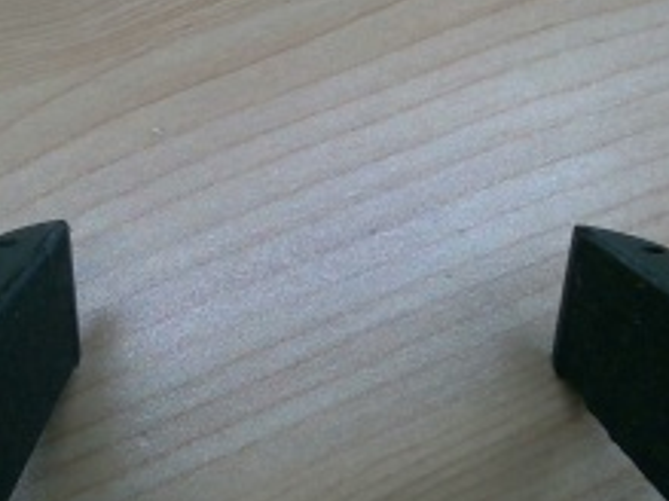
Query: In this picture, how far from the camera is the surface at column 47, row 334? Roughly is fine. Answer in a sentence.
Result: The surface at column 47, row 334 is at a depth of 77 mm.
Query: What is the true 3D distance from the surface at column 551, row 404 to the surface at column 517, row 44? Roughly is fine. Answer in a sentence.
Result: The real-world distance between the surface at column 551, row 404 and the surface at column 517, row 44 is approximately 75 mm.
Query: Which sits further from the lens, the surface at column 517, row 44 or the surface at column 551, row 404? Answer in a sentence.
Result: Of the surface at column 551, row 404 and the surface at column 517, row 44, the one with the larger depth is the surface at column 517, row 44.
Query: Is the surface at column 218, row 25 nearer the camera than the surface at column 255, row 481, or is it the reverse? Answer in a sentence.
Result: Between the surface at column 218, row 25 and the surface at column 255, row 481, the one more in the foreground is the surface at column 255, row 481.
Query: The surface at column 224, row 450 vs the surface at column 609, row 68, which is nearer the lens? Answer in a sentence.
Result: Of the surface at column 224, row 450 and the surface at column 609, row 68, the lower depth value goes to the surface at column 224, row 450.
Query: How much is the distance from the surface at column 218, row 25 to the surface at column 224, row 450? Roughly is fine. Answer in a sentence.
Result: The actual distance between the surface at column 218, row 25 and the surface at column 224, row 450 is close to 86 mm.
